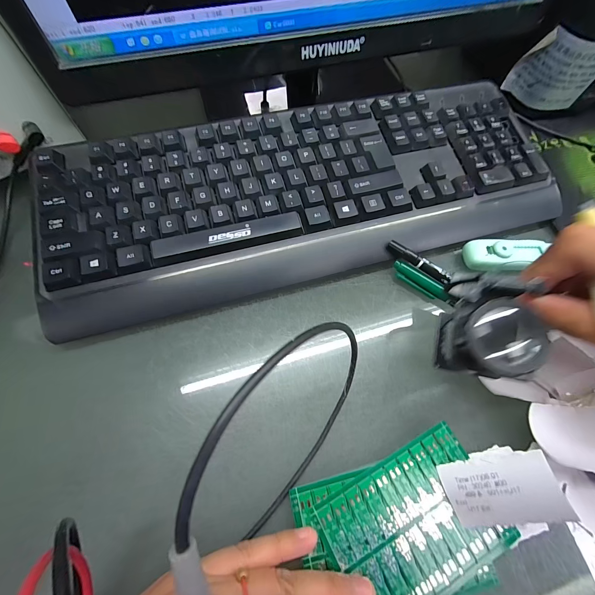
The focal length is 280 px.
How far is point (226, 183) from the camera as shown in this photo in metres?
0.224

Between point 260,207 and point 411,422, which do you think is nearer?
point 411,422

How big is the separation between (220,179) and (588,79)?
39.1 centimetres

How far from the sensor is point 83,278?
19.7 cm

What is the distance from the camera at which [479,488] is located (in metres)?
0.155

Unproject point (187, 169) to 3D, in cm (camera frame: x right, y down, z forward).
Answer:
(-8.8, -10.4, 22.6)

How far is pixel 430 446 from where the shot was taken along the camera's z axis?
17.6 cm

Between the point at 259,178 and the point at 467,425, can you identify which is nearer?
the point at 467,425

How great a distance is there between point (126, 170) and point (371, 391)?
0.833ft

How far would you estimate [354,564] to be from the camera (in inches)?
6.00

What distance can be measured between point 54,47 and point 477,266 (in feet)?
1.158

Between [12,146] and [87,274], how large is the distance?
0.467ft

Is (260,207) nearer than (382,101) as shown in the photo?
Yes

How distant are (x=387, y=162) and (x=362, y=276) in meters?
0.102

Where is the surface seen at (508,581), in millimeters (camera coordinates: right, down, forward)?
(123, 165, 159)

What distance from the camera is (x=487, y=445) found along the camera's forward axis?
0.620ft

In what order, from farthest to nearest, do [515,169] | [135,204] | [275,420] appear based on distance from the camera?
[515,169], [135,204], [275,420]

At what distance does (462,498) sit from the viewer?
0.525 ft

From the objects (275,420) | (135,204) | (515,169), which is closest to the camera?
(275,420)

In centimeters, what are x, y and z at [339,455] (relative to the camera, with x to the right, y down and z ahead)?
(2.8, 10.5, 18.3)

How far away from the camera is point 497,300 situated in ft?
0.470

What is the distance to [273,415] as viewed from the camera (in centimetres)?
19.0

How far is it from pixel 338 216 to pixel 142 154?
0.546 feet
